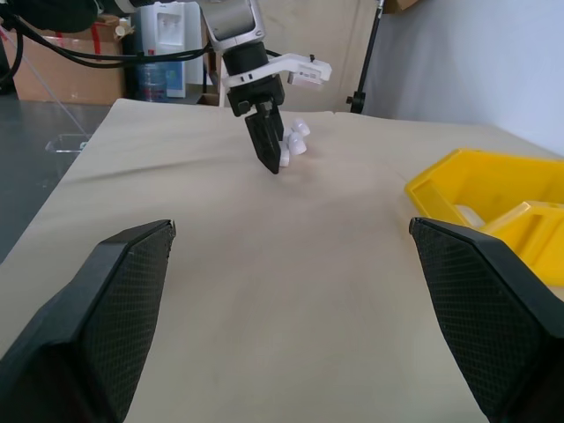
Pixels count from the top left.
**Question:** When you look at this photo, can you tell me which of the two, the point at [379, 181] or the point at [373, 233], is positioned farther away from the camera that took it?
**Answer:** point at [379, 181]

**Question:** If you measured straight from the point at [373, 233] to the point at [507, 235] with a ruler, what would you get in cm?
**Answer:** 11

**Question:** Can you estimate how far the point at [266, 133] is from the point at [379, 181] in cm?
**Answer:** 16

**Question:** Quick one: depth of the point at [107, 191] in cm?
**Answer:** 35

